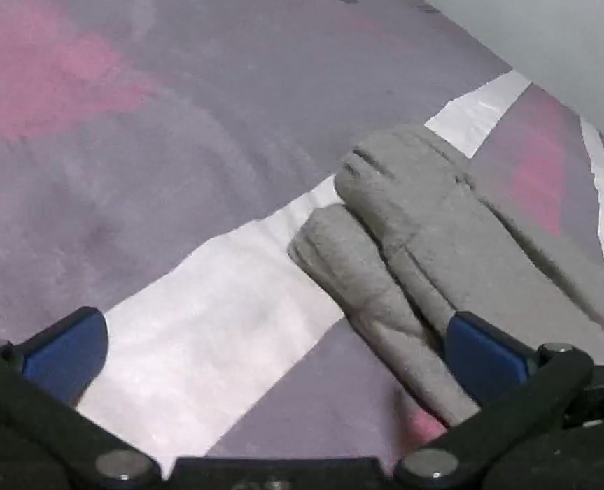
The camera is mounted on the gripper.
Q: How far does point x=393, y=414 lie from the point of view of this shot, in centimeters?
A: 17.7 centimeters.
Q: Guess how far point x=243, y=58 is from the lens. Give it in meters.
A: 0.357 meters.
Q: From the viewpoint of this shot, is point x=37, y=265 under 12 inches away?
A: Yes.
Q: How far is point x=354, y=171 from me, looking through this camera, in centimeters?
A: 21.5 centimeters.
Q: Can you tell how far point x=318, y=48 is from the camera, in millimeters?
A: 461 millimeters.
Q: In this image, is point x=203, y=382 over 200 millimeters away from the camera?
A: No.
